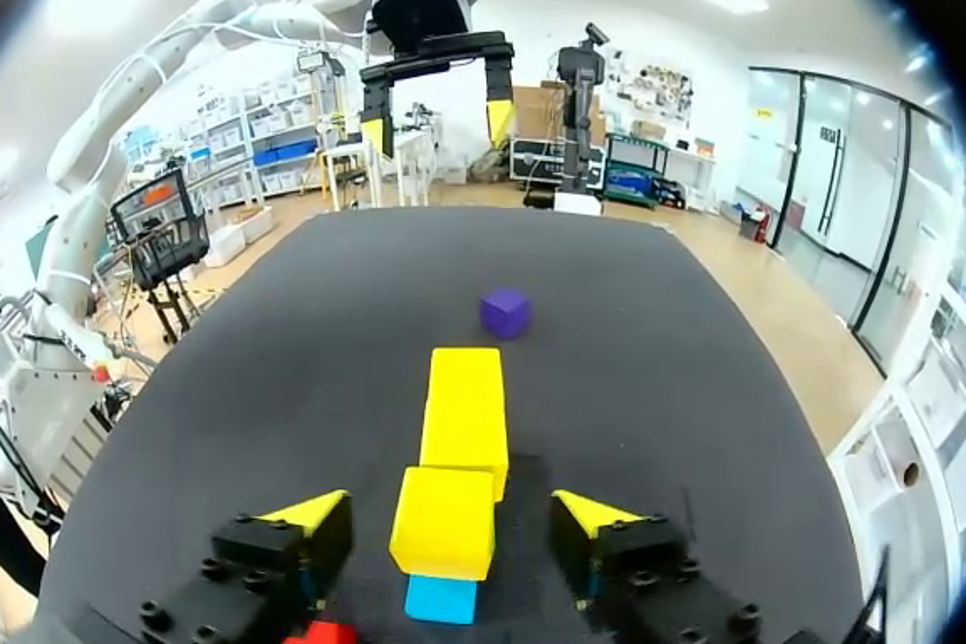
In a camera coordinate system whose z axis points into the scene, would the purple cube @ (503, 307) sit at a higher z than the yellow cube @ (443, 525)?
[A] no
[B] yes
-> [B] yes
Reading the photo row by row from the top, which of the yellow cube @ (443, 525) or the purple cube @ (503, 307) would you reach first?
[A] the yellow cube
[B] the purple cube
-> [B] the purple cube
